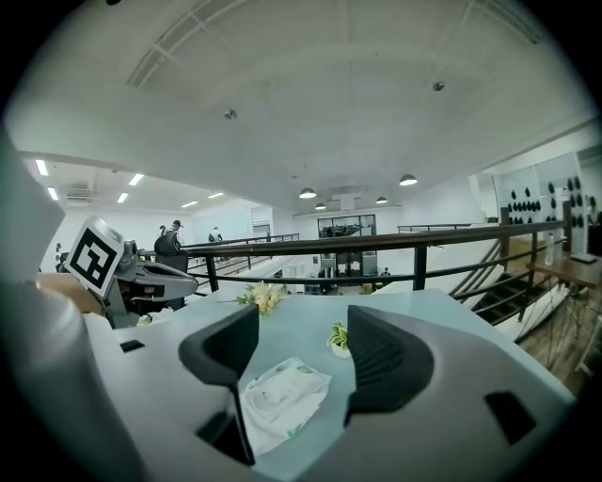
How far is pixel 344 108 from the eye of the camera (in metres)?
2.21

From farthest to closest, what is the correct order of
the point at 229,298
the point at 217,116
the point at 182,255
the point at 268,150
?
the point at 268,150 > the point at 217,116 > the point at 182,255 > the point at 229,298

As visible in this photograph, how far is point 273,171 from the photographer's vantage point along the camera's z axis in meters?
4.60

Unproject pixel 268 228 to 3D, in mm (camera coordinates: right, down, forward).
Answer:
(-1392, -425, 5840)

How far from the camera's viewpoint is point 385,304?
0.49 m

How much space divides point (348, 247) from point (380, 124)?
11.986 ft

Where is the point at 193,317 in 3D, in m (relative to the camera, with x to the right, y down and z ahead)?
(-0.436, 0.319, 0.446)

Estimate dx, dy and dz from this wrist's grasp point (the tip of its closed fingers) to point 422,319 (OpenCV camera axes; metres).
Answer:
(0.401, 0.212, 0.236)

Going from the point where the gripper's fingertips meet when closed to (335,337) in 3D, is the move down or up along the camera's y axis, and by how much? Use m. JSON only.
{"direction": "down", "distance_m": 0.171}

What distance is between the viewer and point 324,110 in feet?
7.48

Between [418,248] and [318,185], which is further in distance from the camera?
[318,185]

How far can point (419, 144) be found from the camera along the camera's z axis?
291.2cm

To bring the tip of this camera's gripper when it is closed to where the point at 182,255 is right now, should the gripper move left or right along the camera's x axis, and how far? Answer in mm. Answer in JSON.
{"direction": "left", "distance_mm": 869}

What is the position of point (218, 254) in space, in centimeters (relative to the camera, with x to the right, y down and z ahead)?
(-58.6, 11.4, 91.7)

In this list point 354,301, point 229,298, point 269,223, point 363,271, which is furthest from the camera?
point 363,271

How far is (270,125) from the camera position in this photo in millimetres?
2565

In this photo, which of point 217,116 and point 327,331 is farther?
point 217,116

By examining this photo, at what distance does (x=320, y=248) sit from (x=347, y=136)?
3.71 meters

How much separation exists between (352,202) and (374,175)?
1.52 m

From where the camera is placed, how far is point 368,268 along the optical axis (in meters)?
6.97

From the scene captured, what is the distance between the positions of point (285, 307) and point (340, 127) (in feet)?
12.33

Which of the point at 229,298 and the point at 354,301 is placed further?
the point at 229,298

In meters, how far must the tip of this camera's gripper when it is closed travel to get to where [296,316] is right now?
0.44

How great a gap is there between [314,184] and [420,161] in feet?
13.51

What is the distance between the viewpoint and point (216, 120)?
1974mm

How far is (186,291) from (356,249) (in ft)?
2.23

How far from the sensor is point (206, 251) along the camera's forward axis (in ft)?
3.07
